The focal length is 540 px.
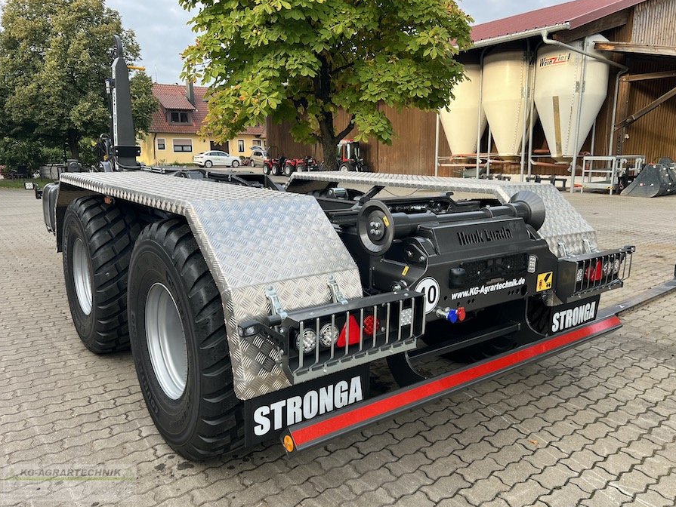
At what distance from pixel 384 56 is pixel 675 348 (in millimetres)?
7151

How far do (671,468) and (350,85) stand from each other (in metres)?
8.63

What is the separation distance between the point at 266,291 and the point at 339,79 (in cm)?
868

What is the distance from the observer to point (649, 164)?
737 inches

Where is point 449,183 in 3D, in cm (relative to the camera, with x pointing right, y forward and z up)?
(83, 399, 52)

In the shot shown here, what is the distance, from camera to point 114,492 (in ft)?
8.58

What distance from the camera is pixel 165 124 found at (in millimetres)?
53077

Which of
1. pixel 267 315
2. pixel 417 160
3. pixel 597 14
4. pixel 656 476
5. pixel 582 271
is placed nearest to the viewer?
pixel 267 315

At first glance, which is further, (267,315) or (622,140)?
(622,140)

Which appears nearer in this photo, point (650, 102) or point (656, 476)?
point (656, 476)

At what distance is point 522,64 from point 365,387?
20756 mm

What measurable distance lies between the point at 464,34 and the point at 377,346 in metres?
9.38

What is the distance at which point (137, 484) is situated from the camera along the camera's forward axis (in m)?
2.67

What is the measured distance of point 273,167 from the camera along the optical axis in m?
35.3

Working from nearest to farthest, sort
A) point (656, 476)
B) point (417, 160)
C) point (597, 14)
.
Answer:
point (656, 476) < point (597, 14) < point (417, 160)

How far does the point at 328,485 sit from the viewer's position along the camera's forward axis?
2.68 meters

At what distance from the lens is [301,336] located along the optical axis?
6.99ft

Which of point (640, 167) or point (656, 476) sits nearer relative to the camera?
point (656, 476)

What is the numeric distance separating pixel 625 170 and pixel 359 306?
20.0m

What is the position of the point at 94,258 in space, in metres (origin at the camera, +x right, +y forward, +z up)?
(-1.84, 4.06, -0.04)

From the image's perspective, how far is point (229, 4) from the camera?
895 centimetres

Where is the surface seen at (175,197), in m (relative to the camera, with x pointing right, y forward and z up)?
(-0.82, 2.71, 0.28)

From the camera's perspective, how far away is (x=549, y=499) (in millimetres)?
2586
